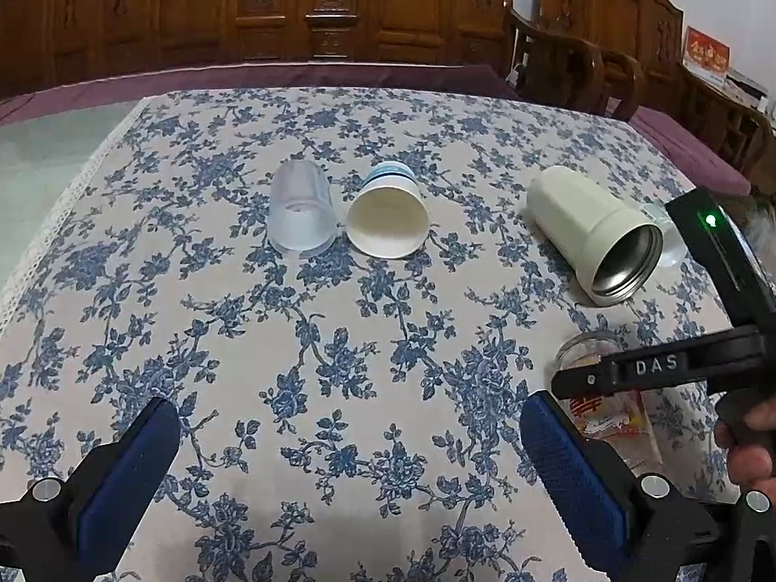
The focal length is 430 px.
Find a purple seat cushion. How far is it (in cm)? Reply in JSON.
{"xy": [700, 165], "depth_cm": 86.8}
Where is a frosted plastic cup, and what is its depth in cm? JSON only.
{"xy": [300, 212], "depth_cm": 35.7}
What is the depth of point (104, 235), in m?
0.383
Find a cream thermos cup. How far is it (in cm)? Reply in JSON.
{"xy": [580, 206], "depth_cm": 34.0}
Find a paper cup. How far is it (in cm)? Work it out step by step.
Position in the image: (388, 218)
Edge pixels: (358, 194), (428, 233)
Size in pixels = √((428 − 358)² + (233 − 194)²) = 80 px
Physical size ≈ 6.8 cm
Distance from the camera = focal length × physical size / size in pixels = 430 × 6.8 / 80 = 36.5 cm
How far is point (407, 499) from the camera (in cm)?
22.6
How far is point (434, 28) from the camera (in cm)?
118.5
